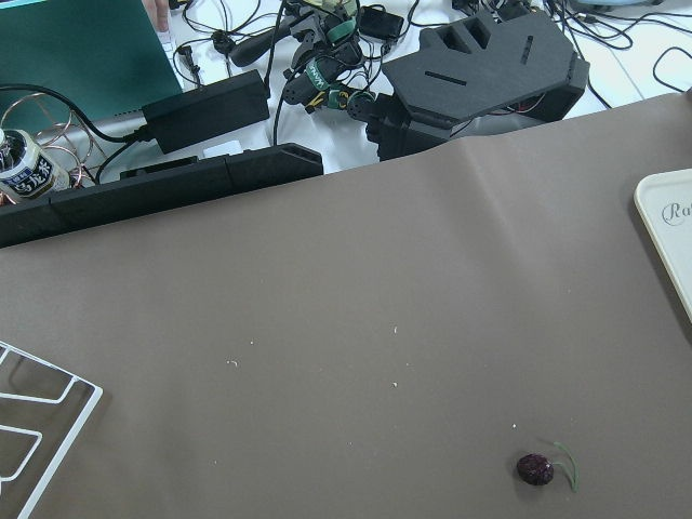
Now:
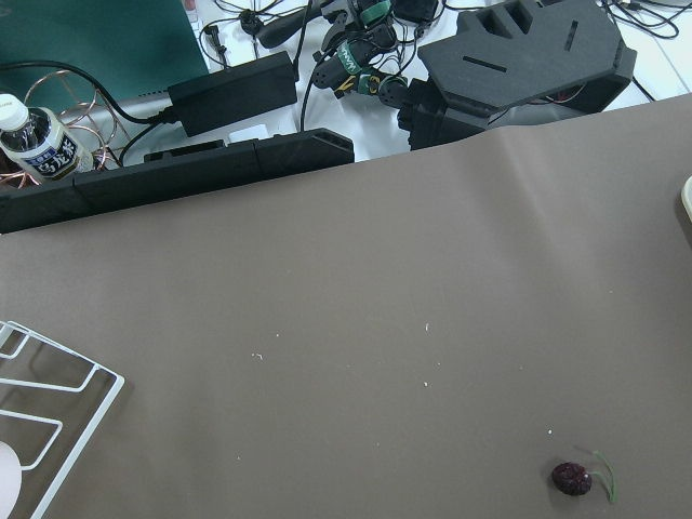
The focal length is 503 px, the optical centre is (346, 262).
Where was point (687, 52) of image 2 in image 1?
[641, 62]
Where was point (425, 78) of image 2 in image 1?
[390, 92]
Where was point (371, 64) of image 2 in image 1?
[339, 80]
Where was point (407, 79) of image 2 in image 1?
[374, 94]
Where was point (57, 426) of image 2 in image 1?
[37, 437]
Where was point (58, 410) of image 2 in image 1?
[38, 421]
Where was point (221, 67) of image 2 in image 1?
[194, 86]
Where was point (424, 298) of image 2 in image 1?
[392, 303]
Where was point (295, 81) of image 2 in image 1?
[267, 98]
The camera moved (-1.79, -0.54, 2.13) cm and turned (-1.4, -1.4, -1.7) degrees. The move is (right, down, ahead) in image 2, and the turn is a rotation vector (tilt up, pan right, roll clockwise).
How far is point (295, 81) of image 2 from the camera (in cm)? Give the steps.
Same point in image 1: (267, 98)
Lens distortion: small
Without the rotation = (267, 98) rotated by (1.4, 1.4, 1.7) degrees = (284, 83)
Shift in x = 284 - 295 = -11 px
Pixels from centre = 284 - 346 = -62 px
Depth = (focal length * move right - pixels from centre * move ahead) / shift = (503 * (-1.79) - (-62) * 2.13) / (-11) = (-900.37 - (-132.06)) / (-11) = -768.31 / (-11) = 69.8 cm
